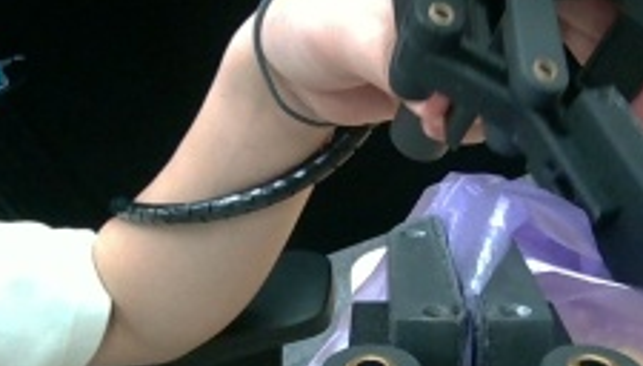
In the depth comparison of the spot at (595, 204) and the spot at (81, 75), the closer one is the spot at (595, 204).
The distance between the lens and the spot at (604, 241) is 10.9 cm.
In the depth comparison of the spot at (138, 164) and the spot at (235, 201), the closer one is the spot at (235, 201).
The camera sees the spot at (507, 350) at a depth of 7.6 cm.
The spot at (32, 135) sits 131.6 cm from the camera.
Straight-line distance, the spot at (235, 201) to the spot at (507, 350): 23.8 cm.
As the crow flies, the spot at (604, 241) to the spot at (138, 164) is 133.6 cm.
